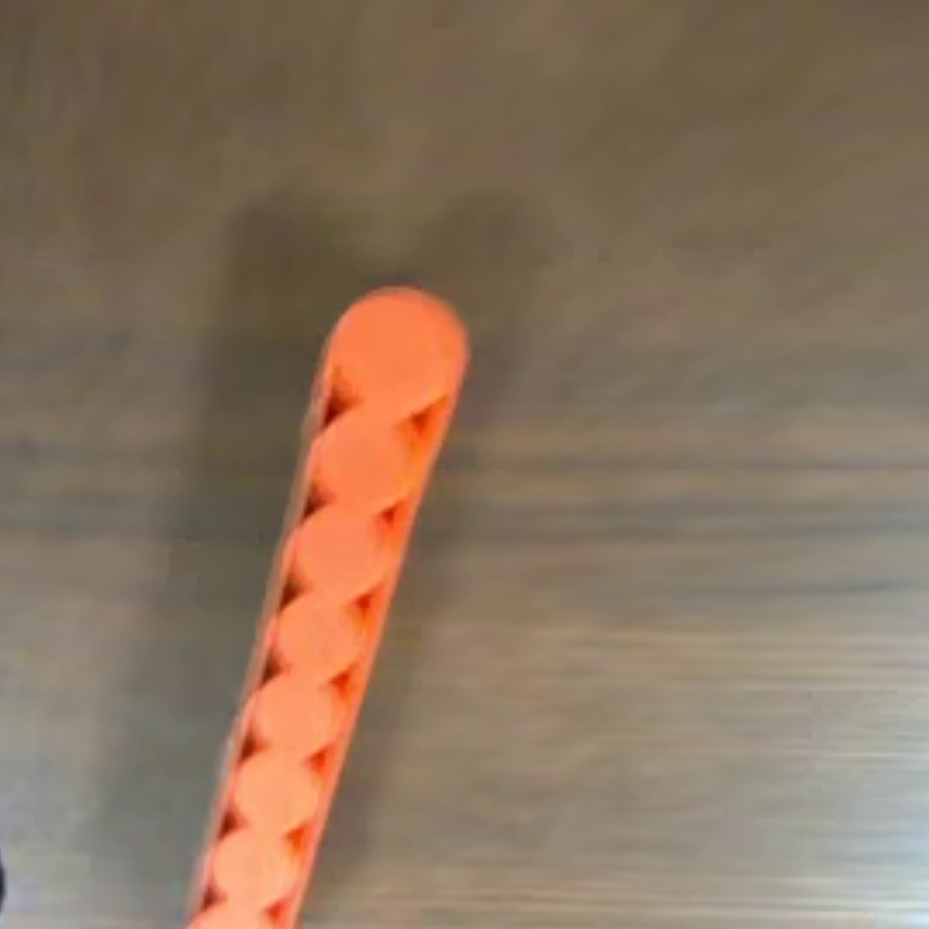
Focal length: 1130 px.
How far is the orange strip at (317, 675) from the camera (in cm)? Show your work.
Real span ≈ 1.7 cm
Endpoints: (253, 658), (364, 688)
Span in pixels = √((364 − 253)² + (688 − 658)²) = 115 px
Distance = focal length × real span ÷ span in pixels = 1130 × 1.7 ÷ 115 = 16.7 cm
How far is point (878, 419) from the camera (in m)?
0.189
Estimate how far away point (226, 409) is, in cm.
18.3
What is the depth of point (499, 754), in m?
0.192
